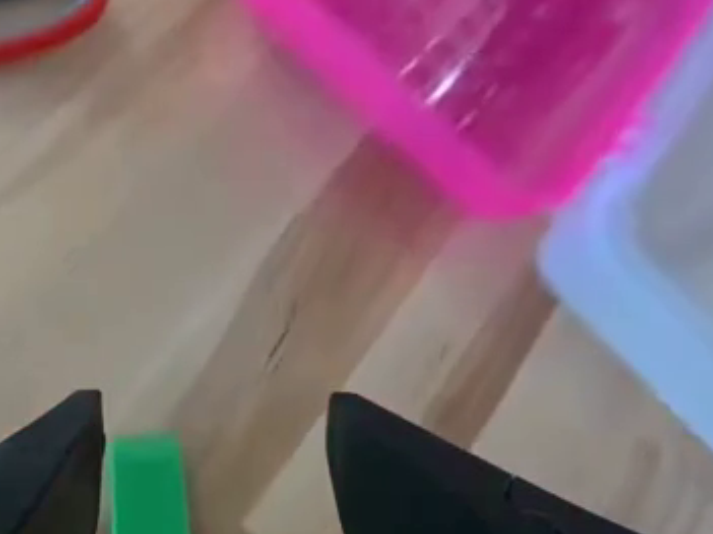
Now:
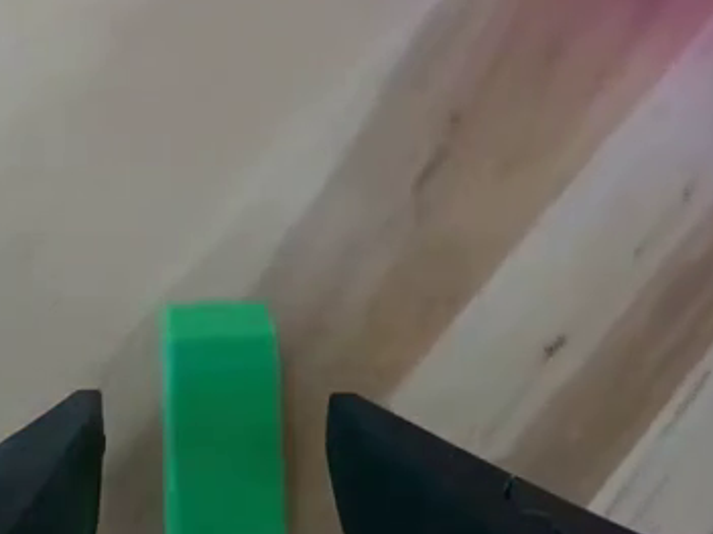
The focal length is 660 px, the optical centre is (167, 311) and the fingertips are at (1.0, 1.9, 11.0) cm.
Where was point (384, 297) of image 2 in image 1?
[253, 429]
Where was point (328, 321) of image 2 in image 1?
[216, 447]
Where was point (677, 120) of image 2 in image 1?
[432, 306]
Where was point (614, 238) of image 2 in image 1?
[399, 385]
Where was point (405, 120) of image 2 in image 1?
[262, 311]
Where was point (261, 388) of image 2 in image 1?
[173, 493]
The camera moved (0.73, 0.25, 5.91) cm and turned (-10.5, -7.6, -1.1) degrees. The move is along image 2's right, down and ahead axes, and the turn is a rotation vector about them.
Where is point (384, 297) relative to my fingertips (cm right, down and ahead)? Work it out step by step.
In image 1: (253, 429)
Lens distortion: small
Without the rotation = (253, 429) rotated by (10.5, 7.6, 1.1) degrees = (341, 311)
Shift in x = 341 - 384 = -43 px
Pixels from centre = 341 - 167 = 174 px
Depth = (focal length × move right - pixels from centre × move ahead) / shift = (660 × 0.73 - 174 × 5.91) / (-43) = (481.8 - 1028.34) / (-43) = -546.54 / (-43) = 12.7 cm
Right of the camera = (x - centre x) × depth / focal length = (384 - 167) × 12.7 / 660 = 4.2 cm
Down from the camera = (y - centre y) × depth / focal length = (297 - 311) × 12.7 / 660 = -0.3 cm
From the fingertips = (right, down, depth) - fingertips = (4.2, -0.3, 12.7) - (1.0, 1.9, 11.0) = (3.2, -2.2, 1.7) cm
Would closing now pinch that exact spot? no
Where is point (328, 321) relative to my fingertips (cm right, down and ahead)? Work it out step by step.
In image 1: (216, 447)
Lens distortion: small
Without the rotation = (216, 447) rotated by (10.5, 7.6, 1.1) degrees = (302, 327)
Shift in x = 302 - 328 = -26 px
Pixels from centre = 302 - 167 = 135 px
Depth = (focal length × move right - pixels from centre × move ahead) / shift = (660 × 0.73 - 135 × 5.91) / (-26) = (481.8 - 797.85) / (-26) = -316.05 / (-26) = 12.2 cm
Right of the camera = (x - centre x) × depth / focal length = (328 - 167) × 12.2 / 660 = 3.0 cm
Down from the camera = (y - centre y) × depth / focal length = (321 - 311) × 12.2 / 660 = 0.2 cm
From the fingertips = (right, down, depth) - fingertips = (3.0, 0.2, 12.2) - (1.0, 1.9, 11.0) = (2.0, -1.7, 1.2) cm
Would closing now pinch that exact spot? no
